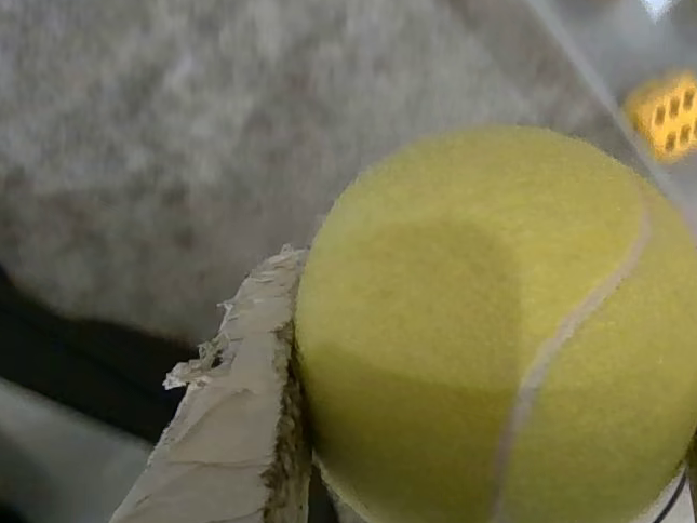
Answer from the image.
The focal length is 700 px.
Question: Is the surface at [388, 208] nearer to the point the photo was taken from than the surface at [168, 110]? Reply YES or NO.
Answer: YES.

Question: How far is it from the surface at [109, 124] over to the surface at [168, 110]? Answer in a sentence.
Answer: It comes to 1.8 inches.

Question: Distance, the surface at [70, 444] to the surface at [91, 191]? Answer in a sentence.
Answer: I'd say 10.9 inches.

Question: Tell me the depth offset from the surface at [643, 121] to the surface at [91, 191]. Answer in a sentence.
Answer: The surface at [91, 191] is 3.0 inches farther back.

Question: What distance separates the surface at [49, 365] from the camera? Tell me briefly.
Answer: About 13.9 inches from the camera.

